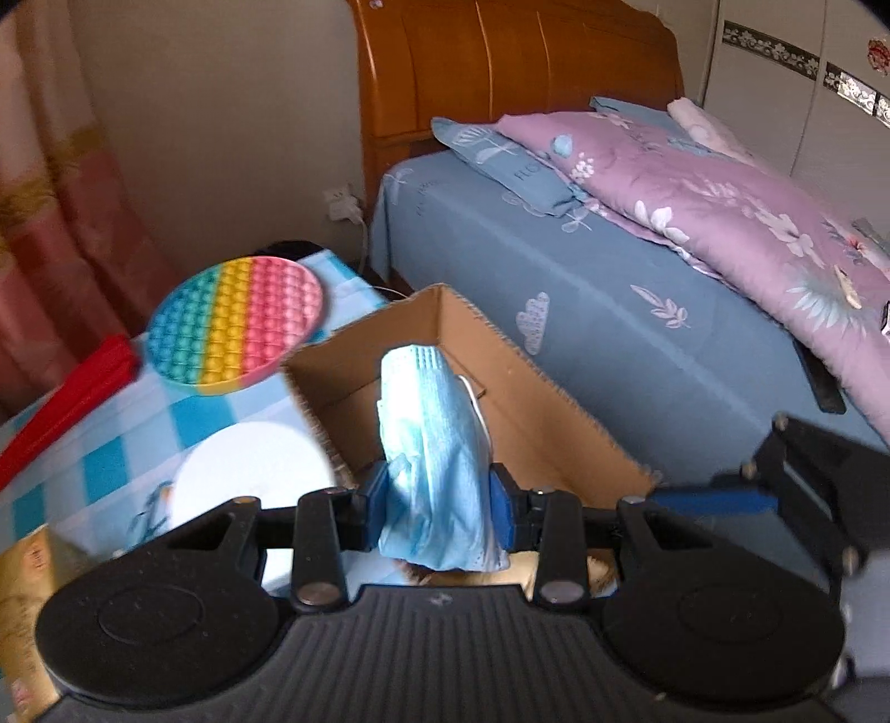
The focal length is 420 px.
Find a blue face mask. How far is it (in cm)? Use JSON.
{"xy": [434, 437], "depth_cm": 13.8}
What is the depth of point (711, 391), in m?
0.497
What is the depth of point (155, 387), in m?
0.330
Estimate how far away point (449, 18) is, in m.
0.792
